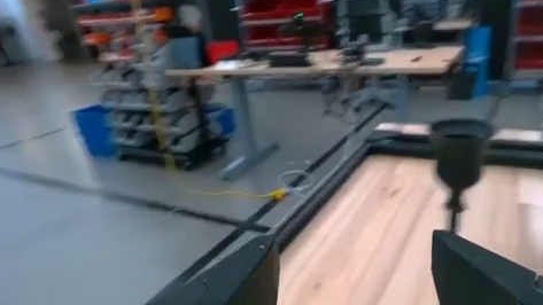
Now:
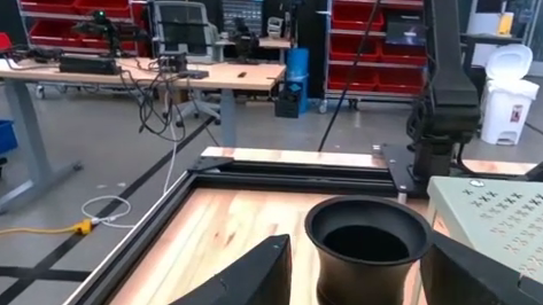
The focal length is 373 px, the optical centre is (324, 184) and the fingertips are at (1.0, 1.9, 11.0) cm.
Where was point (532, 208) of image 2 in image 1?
out of view
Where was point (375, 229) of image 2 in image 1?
[469, 135]
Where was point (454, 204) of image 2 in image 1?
out of view
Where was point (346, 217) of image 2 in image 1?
[452, 129]
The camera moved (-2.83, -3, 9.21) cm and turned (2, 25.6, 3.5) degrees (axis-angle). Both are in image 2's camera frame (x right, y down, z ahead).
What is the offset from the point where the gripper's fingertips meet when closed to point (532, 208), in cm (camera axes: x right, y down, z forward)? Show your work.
In image 1: out of view, so can't triangulate
Depth ~ 22.1 cm
Right of the camera = (x - centre x) * depth / focal length = (532 - 324) * 22.1 / 373 = 12.3 cm
Down from the camera = (y - centre y) * depth / focal length = (208 - 184) * 22.1 / 373 = 1.4 cm
Offset = (right, down, depth) - fingertips = (12.3, 1.4, 22.1) - (1.0, 1.9, 11.0) = (11.3, -0.5, 11.1) cm
Between the fingers? no
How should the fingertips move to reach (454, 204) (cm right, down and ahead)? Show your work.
In image 1: out of view, so can't triangulate
Depth ~ 21.8 cm
Right of the camera = (x - centre x) * depth / focal length = (454 - 324) * 21.8 / 373 = 7.6 cm
Down from the camera = (y - centre y) * depth / focal length = (204 - 184) * 21.8 / 373 = 1.2 cm
Offset = (right, down, depth) - fingertips = (7.6, 1.2, 21.8) - (1.0, 1.9, 11.0) = (6.6, -0.7, 10.8) cm
Between the fingers? no
